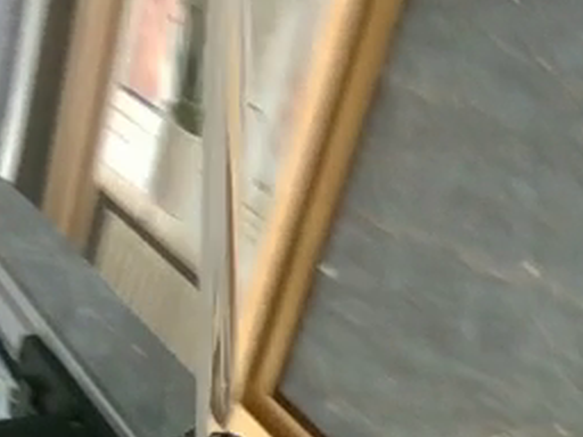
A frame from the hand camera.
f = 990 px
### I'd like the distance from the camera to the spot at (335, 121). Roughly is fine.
16 in

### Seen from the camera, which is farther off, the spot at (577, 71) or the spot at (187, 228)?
the spot at (187, 228)

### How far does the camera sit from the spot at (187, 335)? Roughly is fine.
20 in

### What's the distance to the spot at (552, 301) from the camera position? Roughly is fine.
13 in

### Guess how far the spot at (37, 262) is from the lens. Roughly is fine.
26 in

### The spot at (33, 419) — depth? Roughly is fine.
23 in

